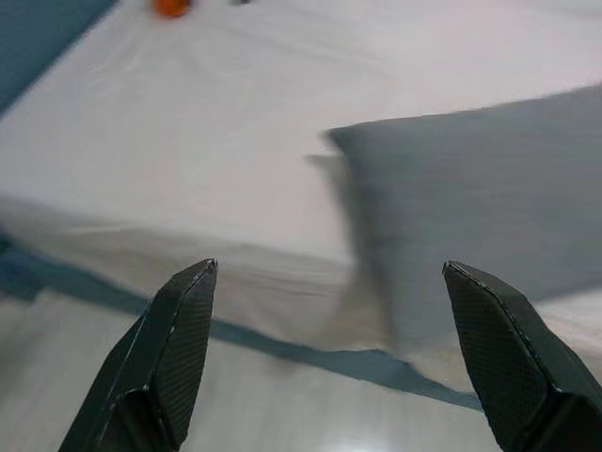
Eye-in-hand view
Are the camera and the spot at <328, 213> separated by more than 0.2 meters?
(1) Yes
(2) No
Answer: (1)
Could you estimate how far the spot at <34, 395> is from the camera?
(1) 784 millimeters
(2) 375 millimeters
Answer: (1)
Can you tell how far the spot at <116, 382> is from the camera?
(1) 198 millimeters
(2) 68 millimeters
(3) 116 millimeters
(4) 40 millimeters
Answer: (2)
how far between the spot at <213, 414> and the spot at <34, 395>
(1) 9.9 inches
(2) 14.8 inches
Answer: (2)
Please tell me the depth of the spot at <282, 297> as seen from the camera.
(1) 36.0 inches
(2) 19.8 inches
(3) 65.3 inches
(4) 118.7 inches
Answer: (2)
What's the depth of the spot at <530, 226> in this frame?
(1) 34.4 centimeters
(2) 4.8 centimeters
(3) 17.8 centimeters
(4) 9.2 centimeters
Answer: (1)
